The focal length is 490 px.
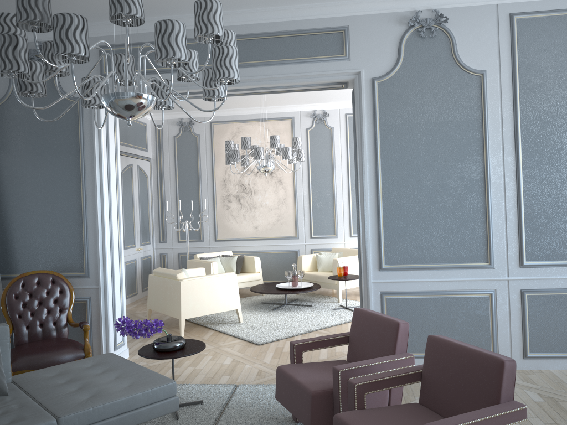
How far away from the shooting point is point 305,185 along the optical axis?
7374 millimetres

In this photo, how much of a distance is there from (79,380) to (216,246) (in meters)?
4.92

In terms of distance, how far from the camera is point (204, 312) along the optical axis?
16.4 ft

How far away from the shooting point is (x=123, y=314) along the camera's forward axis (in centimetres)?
415

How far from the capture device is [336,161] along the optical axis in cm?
732

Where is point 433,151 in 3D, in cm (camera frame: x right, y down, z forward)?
(111, -38, 362)

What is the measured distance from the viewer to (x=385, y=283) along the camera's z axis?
366 cm

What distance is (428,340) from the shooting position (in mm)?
2287

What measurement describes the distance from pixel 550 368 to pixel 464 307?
732 mm

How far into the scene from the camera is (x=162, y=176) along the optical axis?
7.61 meters

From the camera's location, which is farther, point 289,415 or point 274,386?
point 274,386

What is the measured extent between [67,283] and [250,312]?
2.41m

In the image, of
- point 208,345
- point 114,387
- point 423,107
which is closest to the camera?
point 114,387

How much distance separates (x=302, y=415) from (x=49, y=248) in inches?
102

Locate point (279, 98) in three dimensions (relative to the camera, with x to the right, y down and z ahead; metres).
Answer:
(-0.05, -1.47, 6.85)

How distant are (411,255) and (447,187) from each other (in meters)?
0.57

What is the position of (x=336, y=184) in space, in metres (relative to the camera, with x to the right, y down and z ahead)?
(0.79, -0.29, 7.32)

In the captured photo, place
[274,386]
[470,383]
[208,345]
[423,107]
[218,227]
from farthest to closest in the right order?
[218,227], [208,345], [423,107], [274,386], [470,383]

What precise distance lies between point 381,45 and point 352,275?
2.99m

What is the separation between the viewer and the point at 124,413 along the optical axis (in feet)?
7.72

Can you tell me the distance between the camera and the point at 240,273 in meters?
6.87

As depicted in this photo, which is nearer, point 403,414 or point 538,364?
point 403,414

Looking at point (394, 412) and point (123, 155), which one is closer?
point (394, 412)
